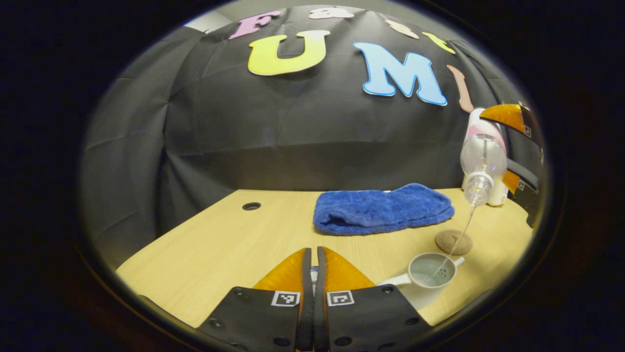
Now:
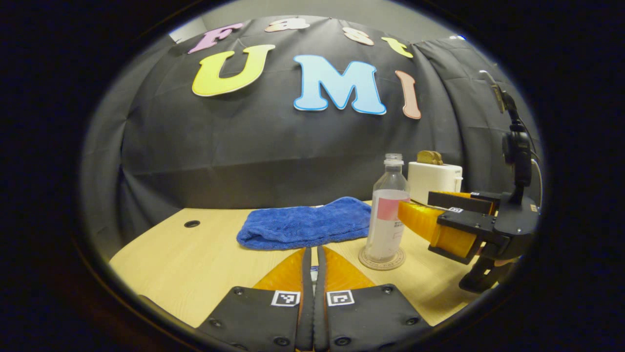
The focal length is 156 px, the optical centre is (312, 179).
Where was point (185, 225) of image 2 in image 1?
[244, 207]
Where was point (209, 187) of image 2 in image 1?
[271, 168]
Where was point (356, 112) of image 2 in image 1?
[421, 101]
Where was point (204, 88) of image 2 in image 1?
[263, 67]
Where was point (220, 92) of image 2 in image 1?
[283, 71]
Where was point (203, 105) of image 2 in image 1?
[264, 84]
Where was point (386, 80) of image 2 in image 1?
[441, 73]
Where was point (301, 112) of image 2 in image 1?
[370, 96]
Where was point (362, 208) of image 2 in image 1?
[432, 195]
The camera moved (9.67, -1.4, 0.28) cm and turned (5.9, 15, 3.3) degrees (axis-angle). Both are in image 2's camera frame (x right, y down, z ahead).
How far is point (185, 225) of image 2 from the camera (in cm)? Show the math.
Match in image 1: (244, 207)
Lens distortion: too large to triangulate
Estimated depth ~ 36.1 cm
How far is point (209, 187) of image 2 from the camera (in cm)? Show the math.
Match in image 1: (271, 168)
Lens distortion: too large to triangulate
Estimated depth ~ 49.4 cm
